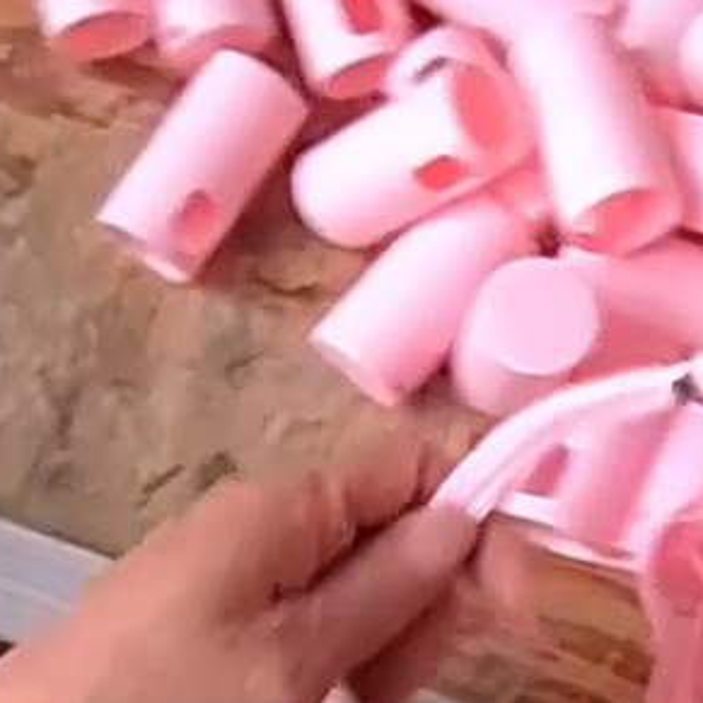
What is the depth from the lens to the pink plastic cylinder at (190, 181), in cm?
47.7
